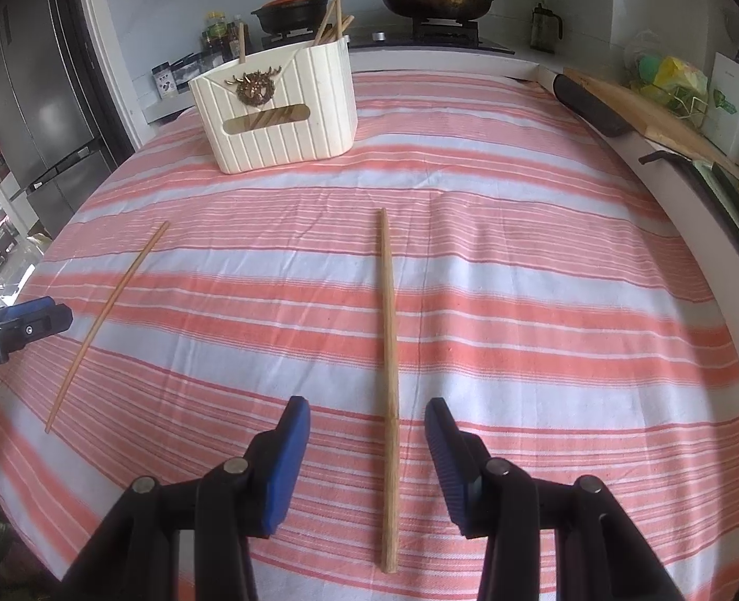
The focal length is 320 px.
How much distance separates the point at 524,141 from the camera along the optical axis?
0.32 metres

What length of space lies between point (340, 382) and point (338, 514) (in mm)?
68

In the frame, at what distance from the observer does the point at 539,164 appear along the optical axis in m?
0.28

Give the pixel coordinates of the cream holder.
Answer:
(287,113)

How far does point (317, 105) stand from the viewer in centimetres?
26.7

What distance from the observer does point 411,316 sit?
185mm

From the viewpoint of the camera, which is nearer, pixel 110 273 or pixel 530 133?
pixel 110 273

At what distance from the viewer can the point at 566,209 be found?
0.776 ft

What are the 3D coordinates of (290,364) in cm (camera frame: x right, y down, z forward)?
(-4.4, 3.5, 17.2)

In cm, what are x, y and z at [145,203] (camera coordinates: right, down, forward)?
(-28.6, -12.9, 32.7)

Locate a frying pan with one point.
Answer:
(434, 1)

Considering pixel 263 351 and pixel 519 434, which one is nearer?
pixel 519 434

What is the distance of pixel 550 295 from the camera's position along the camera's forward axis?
7.21 inches

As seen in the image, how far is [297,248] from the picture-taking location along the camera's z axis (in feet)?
0.75

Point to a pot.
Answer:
[293,9]

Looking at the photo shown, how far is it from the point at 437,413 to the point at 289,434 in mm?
49

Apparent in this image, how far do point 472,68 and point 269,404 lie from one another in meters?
0.73

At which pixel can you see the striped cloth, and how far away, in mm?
(555, 297), 182 mm

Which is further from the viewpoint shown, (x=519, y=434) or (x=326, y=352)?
(x=326, y=352)

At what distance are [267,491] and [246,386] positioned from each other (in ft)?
0.36

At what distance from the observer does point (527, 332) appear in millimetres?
169
